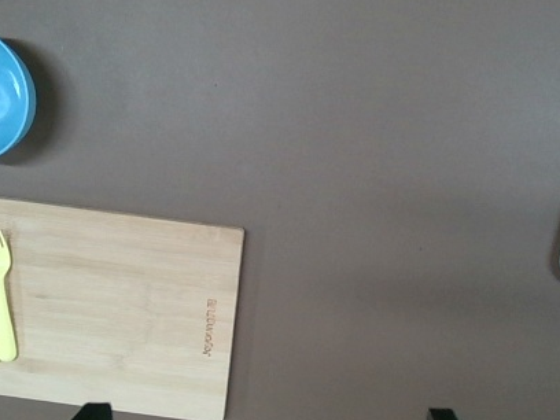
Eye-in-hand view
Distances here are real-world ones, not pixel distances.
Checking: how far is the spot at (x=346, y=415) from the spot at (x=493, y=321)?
roughly 8.2 inches

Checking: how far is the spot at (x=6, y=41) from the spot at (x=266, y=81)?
roughly 11.2 inches

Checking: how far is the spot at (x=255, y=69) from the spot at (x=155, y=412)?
roughly 16.4 inches

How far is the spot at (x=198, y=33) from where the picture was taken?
22.8 inches or so.

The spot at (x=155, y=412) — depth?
Roughly 24.9 inches from the viewpoint.

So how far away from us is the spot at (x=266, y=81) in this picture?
22.9 inches.

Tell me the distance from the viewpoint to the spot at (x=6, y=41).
About 23.3 inches from the camera.

